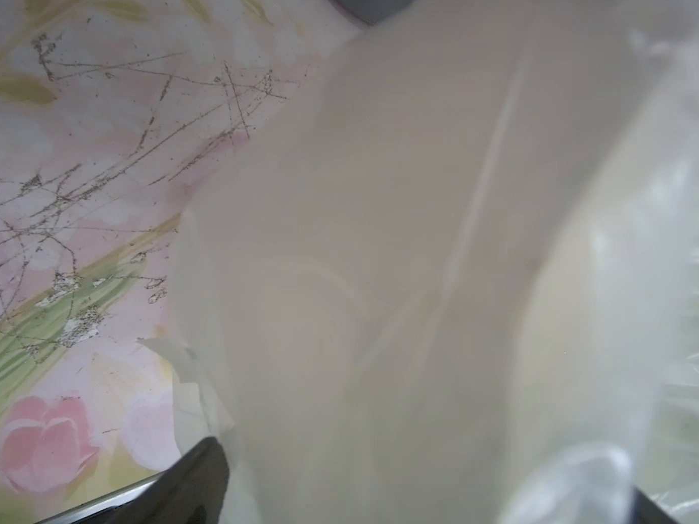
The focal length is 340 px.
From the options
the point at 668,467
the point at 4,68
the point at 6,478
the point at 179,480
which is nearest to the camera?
the point at 179,480

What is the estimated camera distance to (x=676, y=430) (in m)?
0.15

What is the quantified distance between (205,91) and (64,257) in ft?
0.48

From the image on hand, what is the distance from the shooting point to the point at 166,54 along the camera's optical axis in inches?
10.43

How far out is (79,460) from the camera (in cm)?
27.4

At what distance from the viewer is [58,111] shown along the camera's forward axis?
24.5 centimetres

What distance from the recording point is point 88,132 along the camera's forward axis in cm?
25.2

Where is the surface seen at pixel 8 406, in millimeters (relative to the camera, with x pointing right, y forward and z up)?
(-222, 253, -90)

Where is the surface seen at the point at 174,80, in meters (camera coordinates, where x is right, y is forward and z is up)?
(-0.126, 0.269, 0.125)

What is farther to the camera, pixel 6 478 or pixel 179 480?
pixel 6 478

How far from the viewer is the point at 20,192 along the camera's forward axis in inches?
9.53

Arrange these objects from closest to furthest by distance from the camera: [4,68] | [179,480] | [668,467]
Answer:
[179,480] → [668,467] → [4,68]

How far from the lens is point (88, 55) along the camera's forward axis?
24.8 cm

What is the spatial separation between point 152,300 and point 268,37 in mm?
218

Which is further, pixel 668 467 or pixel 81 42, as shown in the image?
pixel 81 42

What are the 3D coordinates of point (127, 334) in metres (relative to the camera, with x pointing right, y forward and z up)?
(-0.162, 0.275, -0.051)

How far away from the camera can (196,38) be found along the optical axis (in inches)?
10.69

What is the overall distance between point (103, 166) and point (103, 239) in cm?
4.7

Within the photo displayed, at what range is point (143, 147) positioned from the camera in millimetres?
265

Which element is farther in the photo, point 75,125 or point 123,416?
point 123,416

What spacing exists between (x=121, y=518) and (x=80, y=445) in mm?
263

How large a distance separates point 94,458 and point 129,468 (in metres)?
0.03

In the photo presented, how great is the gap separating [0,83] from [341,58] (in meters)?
0.22
